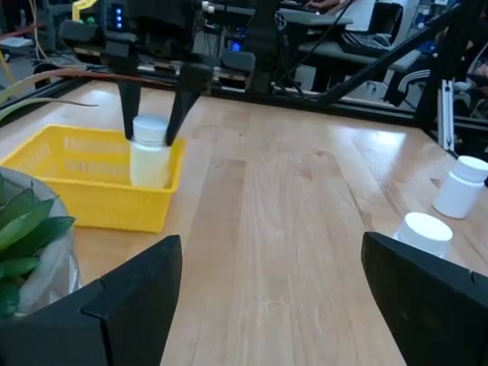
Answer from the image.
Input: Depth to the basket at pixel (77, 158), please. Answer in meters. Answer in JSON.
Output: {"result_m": 0.361}
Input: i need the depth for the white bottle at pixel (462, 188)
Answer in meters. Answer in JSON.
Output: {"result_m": 0.390}
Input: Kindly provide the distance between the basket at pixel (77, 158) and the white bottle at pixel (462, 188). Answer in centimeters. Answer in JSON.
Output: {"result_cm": 44.7}
